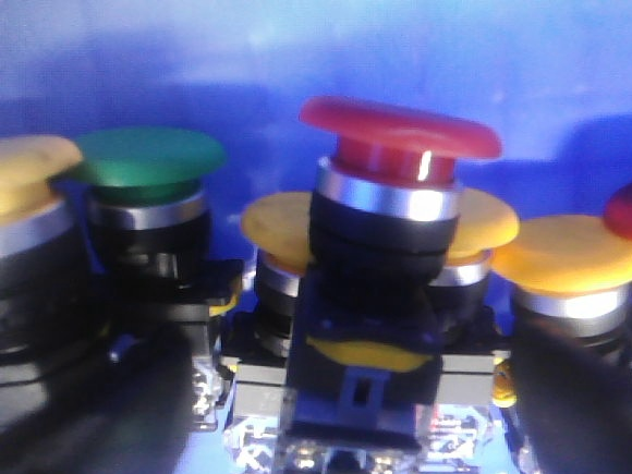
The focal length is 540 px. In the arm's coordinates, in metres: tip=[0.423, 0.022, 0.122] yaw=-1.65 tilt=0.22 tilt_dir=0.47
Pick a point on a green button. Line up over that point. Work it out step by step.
Green button: at (148, 161)
Going straight down, the gripper lands at: (347, 392)
Gap right in the image ≈ -0.044 m
Gap up in the image ≈ 0.048 m
Image right, in the arm's axes = (cos(yaw), sin(yaw)) = (cos(-1.65), sin(-1.65)) = (-0.079, -0.997)
Image up, in the arm's axes = (-sin(yaw), cos(yaw)) = (0.997, -0.079)
Move = gap right · image right + gap up · image up = -0.044 · (-0.079, -0.997) + 0.048 · (0.997, -0.079) = (0.051, 0.040) m
Target = tip + move = (0.423, 0.022) + (0.051, 0.040) = (0.474, 0.062) m
Distance to move = √(0.051² + 0.040²) = 0.065 m
Lined up before moving (within 0.02 m)? 0.065 ≥ 0.02, so no
